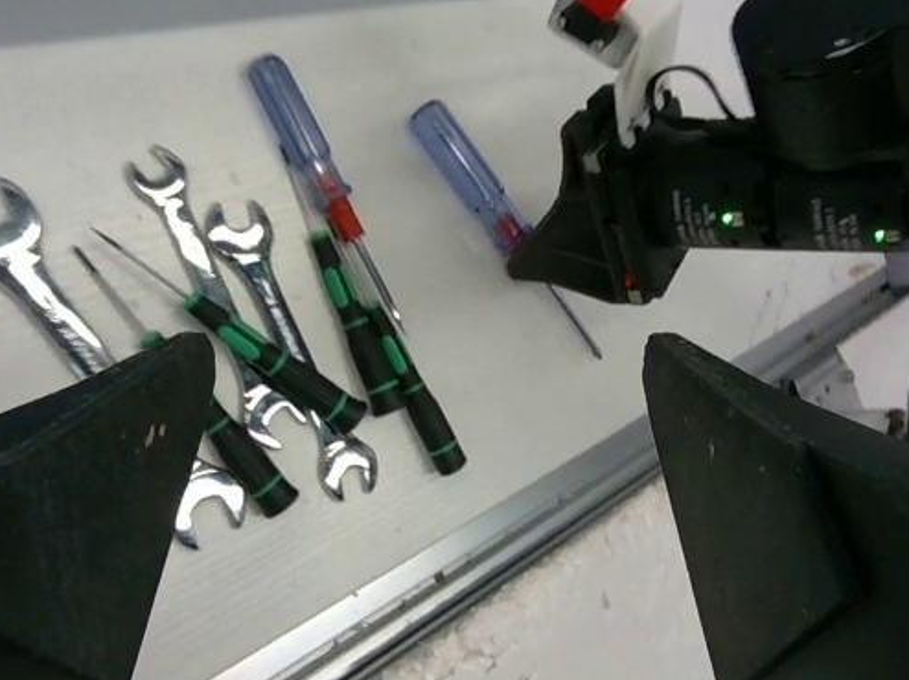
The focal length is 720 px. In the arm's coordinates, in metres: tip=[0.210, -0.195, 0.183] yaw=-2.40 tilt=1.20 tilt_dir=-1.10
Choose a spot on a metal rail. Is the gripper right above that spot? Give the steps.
Metal rail: pixel (468, 581)
Spot straight below the gripper: (180, 394)
Gap right in the image ≈ 0.153 m
Gap up in the image ≈ -0.092 m
Image right, in the arm's axes = (cos(yaw), sin(yaw)) = (cos(-2.40), sin(-2.40)) = (-0.737, -0.675)
Image up, in the arm's axes = (-sin(yaw), cos(yaw)) = (0.675, -0.737)
Move = gap right × image right + gap up × image up = 0.153 × (-0.737, -0.675) + (-0.092) × (0.675, -0.737) = (-0.175, -0.035) m
New position = tip + move = (0.210, -0.195) + (-0.175, -0.035) = (0.035, -0.230) m
Distance to move = √((-0.175)² + (-0.035)²) = 0.178 m
Lined up (within 0.02 m)? 0.178 ≥ 0.02, so no
